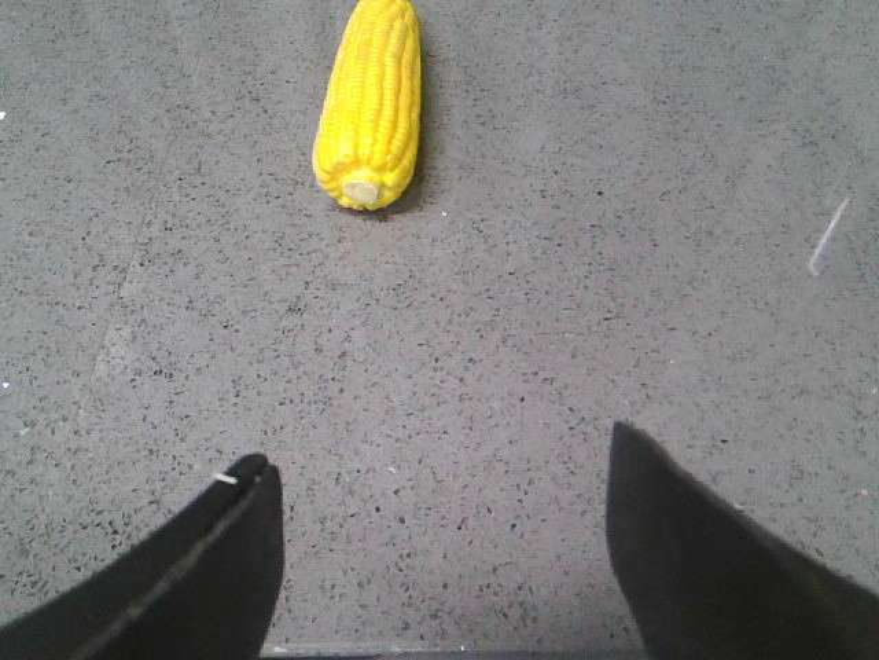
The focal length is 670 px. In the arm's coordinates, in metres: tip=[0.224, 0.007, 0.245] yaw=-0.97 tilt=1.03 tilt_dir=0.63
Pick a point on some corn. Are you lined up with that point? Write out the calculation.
Corn: at (367, 134)
Where the gripper would land if lowered vertically: below the image
Error right in the image ≈ -0.040 m
Error up in the image ≈ 0.221 m
Image right, in the arm's axes = (cos(yaw), sin(yaw)) = (cos(-0.97), sin(-0.97)) = (0.565, -0.825)
Image up, in the arm's axes = (-sin(yaw), cos(yaw)) = (0.825, 0.565)
Move = error right * image right + error up * image up = -0.040 * (0.565, -0.825) + 0.221 * (0.825, 0.565) = (0.160, 0.158) m
Goal = tip + move = (0.224, 0.007) + (0.160, 0.158) = (0.384, 0.165) m
Length of the move = sqrt(0.160^2 + 0.158^2) = 0.225 m
Lined up (within 0.02 m)? 0.225 >= 0.02, so no
